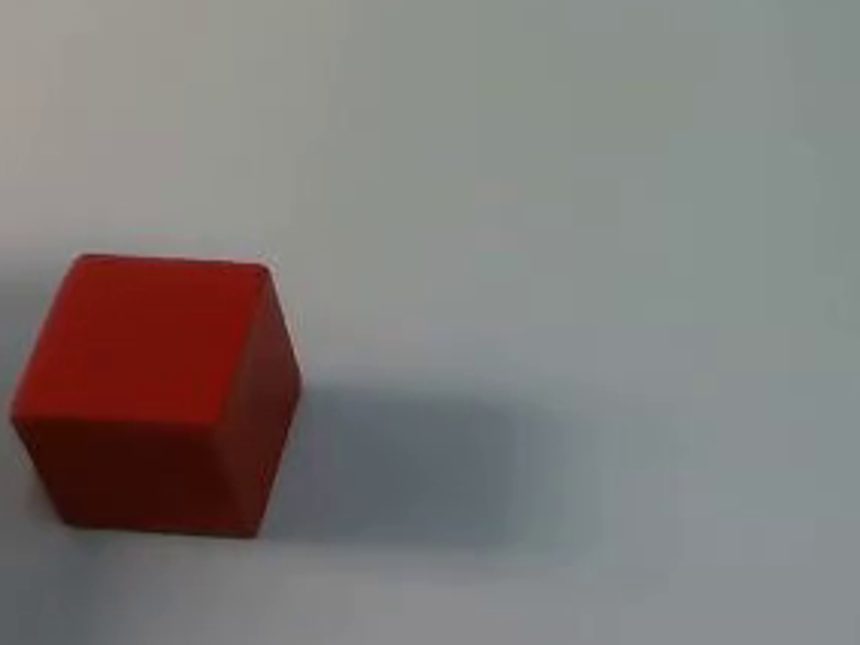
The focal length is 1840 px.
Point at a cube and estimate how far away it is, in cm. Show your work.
Pixel: (158, 392)
Edge pixels: (21, 387), (299, 403)
Span in pixels = √((299 - 21)² + (403 - 387)²) = 278 px
Actual span ≈ 7.1 cm
Distance = focal length × actual span / span in pixels = 1840 × 7.1 / 278 = 47.0 cm
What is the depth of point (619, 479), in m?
0.47
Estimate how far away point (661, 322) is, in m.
0.50
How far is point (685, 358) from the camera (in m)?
0.49
